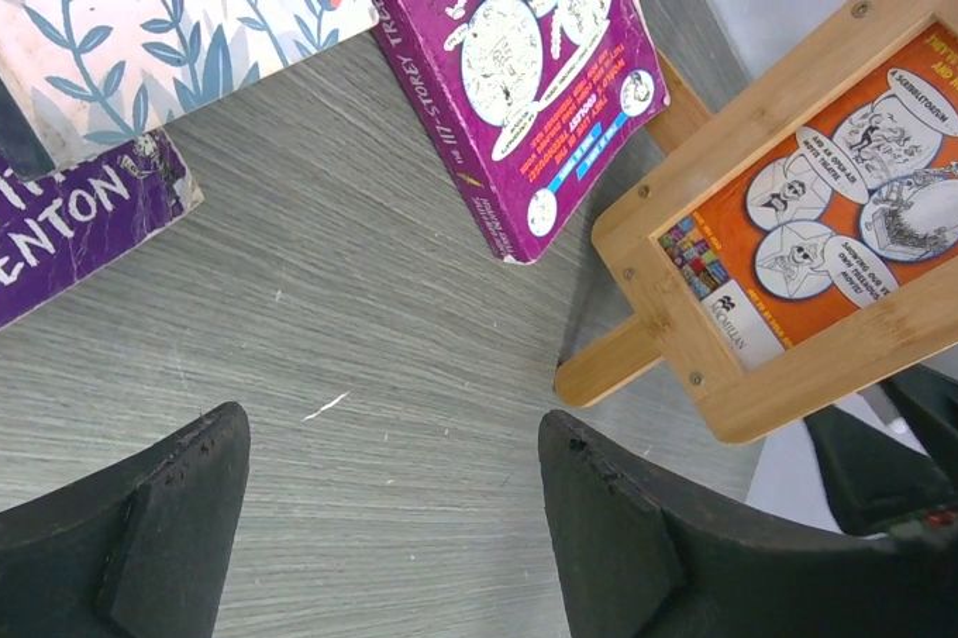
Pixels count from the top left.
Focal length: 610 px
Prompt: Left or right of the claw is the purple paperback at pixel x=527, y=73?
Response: right

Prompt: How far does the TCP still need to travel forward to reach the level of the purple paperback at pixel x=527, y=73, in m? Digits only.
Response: 0.180

